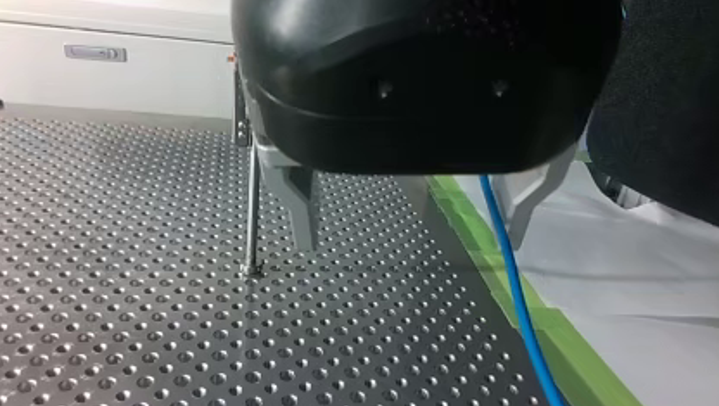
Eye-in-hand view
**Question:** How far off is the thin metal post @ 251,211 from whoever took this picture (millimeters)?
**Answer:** 393 millimeters

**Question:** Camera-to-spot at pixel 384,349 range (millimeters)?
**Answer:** 349 millimeters

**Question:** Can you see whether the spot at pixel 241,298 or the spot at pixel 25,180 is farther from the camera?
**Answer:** the spot at pixel 25,180

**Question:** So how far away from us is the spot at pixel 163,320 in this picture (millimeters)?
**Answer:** 347 millimeters

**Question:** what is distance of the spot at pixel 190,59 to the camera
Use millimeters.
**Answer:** 1139 millimeters

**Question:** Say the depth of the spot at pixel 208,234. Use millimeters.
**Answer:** 457 millimeters

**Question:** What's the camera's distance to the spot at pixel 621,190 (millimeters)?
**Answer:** 770 millimeters

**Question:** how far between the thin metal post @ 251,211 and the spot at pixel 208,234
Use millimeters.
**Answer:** 84 millimeters

